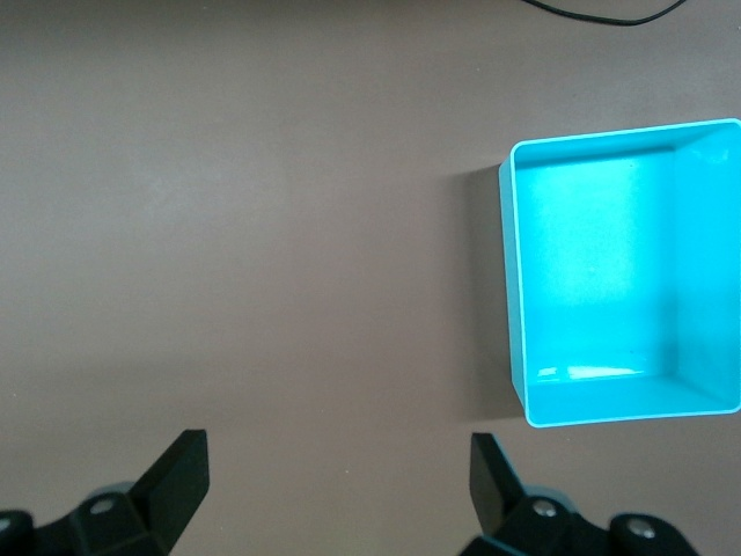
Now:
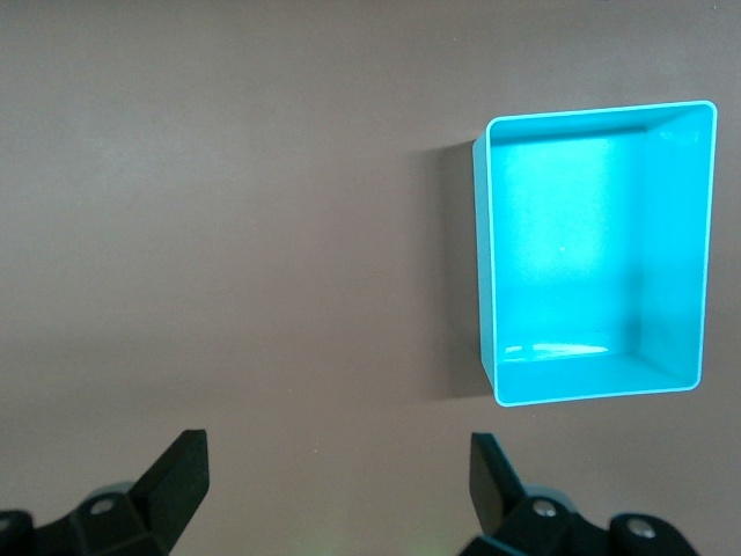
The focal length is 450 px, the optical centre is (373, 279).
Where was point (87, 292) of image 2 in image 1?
[133, 314]
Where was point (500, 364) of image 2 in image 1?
[531, 385]
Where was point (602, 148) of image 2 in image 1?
[629, 169]
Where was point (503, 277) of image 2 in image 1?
[532, 298]
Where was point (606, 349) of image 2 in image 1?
[642, 370]
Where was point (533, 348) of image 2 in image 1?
[567, 370]
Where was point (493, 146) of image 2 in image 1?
[518, 169]
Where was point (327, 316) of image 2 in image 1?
[358, 337]
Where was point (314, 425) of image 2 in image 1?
[345, 446]
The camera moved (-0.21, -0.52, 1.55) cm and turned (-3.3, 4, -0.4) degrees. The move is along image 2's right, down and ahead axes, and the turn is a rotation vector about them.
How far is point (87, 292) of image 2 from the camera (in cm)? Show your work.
Match in image 1: (133, 314)
Lens distortion: small
Corrected for the turn = (133, 314) rotated by (3.3, -4, 0.4) degrees = (92, 287)
Parallax in x = 92 - 87 = 5 px, too small to triangulate
Estimated depth ≈ 59.1 cm
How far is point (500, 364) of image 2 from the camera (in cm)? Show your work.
Match in image 1: (531, 385)
Lens distortion: small
Corrected for the turn = (531, 385) rotated by (3.3, -4, 0.4) degrees = (494, 357)
Parallax in y = 357 - 364 = -7 px, too small to triangulate
Estimated depth ≈ 62.0 cm
